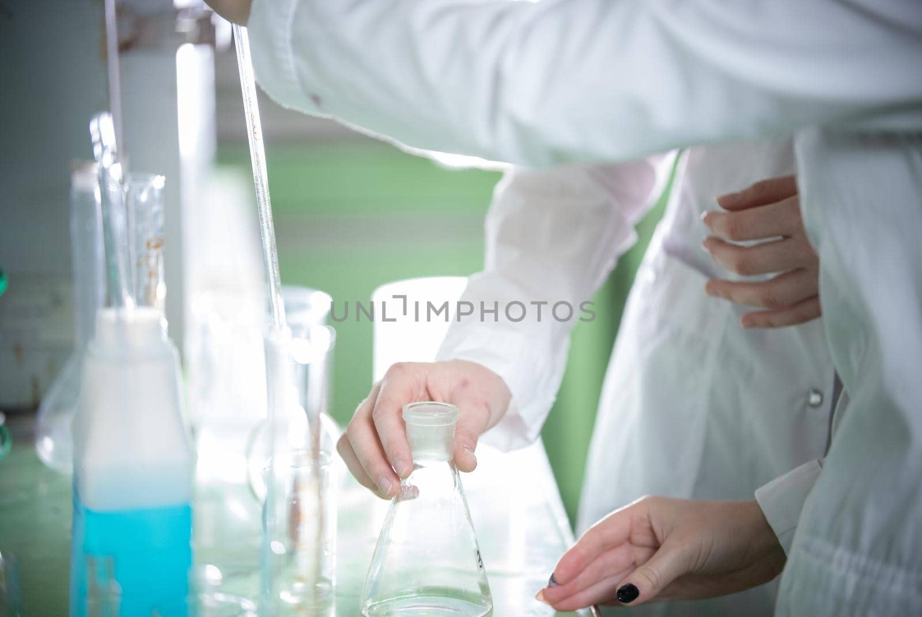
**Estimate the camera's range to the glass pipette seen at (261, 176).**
Looks like 28.2 inches.

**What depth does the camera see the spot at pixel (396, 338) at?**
43.9 inches from the camera.

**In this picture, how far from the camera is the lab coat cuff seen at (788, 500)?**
About 32.2 inches from the camera.

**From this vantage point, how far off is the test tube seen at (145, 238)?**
About 28.9 inches from the camera.

